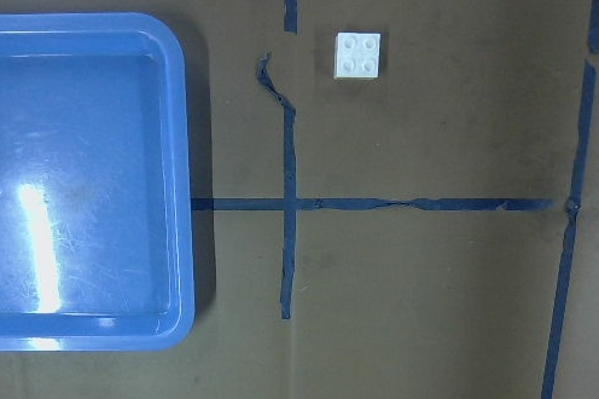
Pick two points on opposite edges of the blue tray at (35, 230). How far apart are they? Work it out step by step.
Actual span ≈ 26.5 cm
Edge pixels: (36, 15), (36, 348)
Span in pixels = 348 - 15 = 333 px
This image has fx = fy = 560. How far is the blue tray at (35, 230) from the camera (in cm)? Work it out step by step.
Distance = focal length × actual span / span in pixels = 560 × 26.5 / 333 = 44.6 cm
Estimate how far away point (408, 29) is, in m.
0.44
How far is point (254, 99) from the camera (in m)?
0.46
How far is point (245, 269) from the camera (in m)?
0.49
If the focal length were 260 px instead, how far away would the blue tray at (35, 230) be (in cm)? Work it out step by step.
Distance = focal length × actual span / span in pixels = 260 × 26.5 / 333 = 20.7 cm
